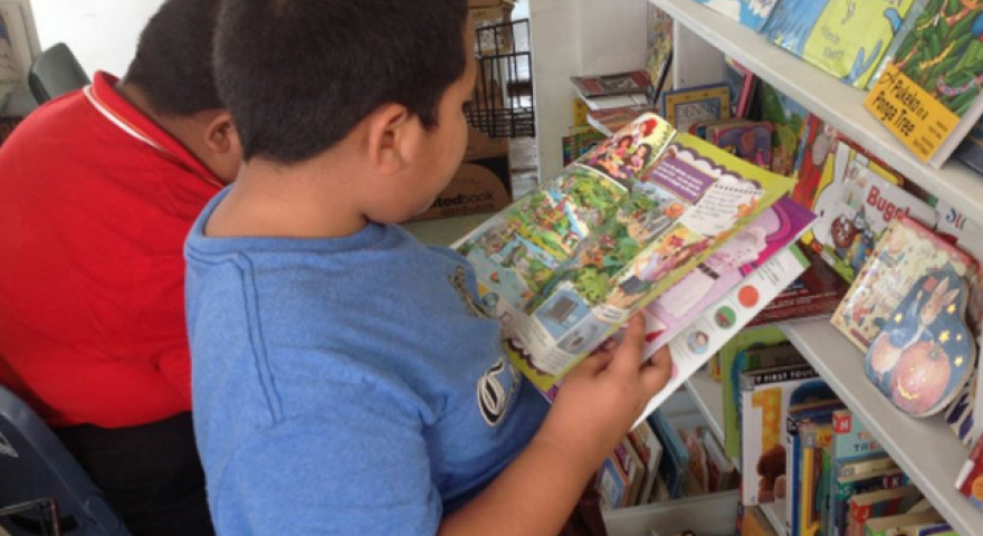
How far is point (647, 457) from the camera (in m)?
1.95
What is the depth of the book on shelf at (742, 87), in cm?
177.1
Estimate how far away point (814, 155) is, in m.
1.45
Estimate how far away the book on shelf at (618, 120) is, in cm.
221.3
